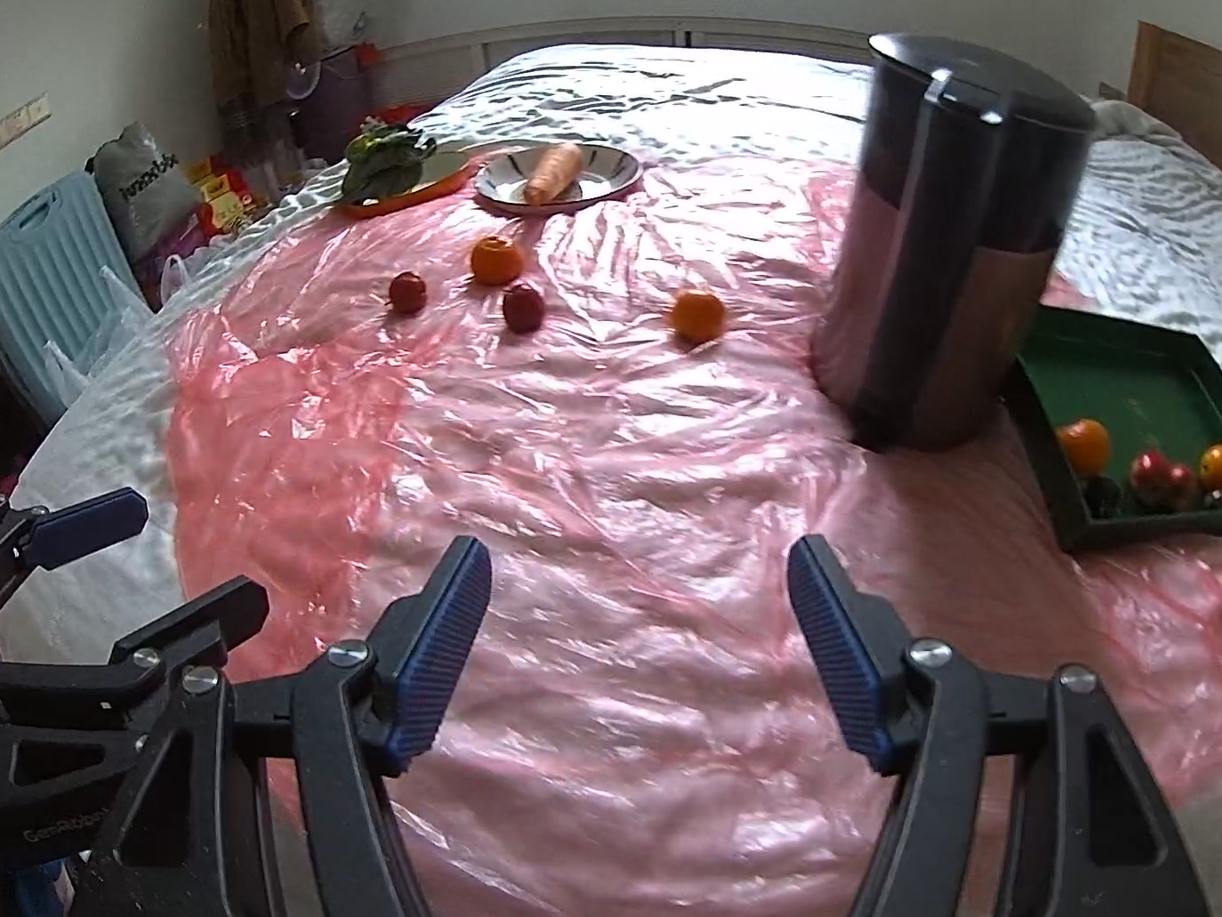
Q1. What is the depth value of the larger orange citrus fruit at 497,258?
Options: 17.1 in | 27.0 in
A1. 17.1 in

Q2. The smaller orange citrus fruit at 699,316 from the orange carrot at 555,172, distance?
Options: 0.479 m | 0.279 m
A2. 0.279 m

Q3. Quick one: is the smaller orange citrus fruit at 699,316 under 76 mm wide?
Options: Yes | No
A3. Yes

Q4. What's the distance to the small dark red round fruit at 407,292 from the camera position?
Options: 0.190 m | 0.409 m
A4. 0.409 m

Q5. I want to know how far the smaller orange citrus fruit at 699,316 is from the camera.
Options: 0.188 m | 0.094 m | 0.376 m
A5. 0.376 m

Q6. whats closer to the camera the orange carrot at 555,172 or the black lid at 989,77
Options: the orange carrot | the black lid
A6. the black lid

